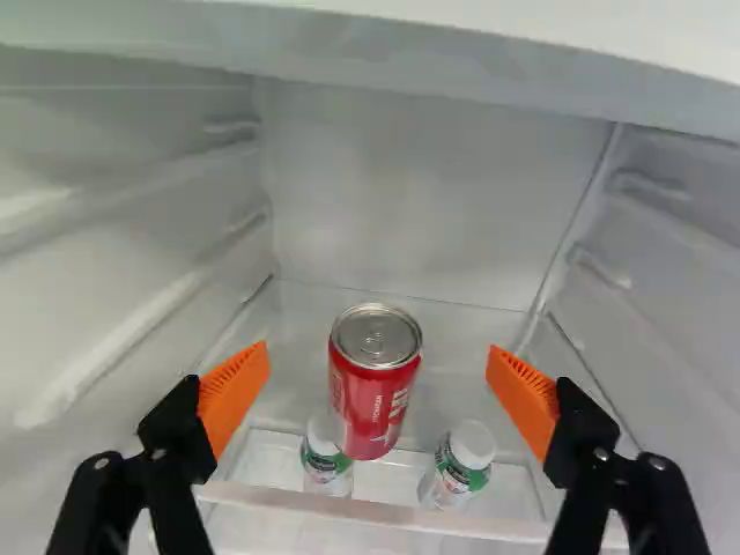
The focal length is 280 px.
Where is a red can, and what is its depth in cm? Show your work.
Pixel: (376, 338)
Opposite edges: (330, 381), (413, 381)
Apparent size = 413 - 330 = 83 px
Real size ~ 4.9 cm
Distance from the camera = focal length * real size / apparent size = 280 * 4.9 / 83 = 16.5 cm
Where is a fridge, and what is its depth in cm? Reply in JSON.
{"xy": [229, 172], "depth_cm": 25.1}
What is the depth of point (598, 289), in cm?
28.9
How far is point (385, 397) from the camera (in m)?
0.16
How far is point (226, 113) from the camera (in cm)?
23.6
